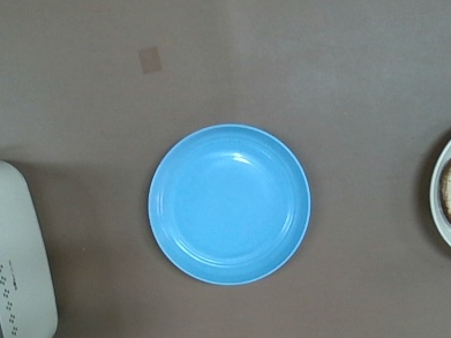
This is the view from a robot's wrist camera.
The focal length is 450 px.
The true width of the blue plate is 200 millimeters.
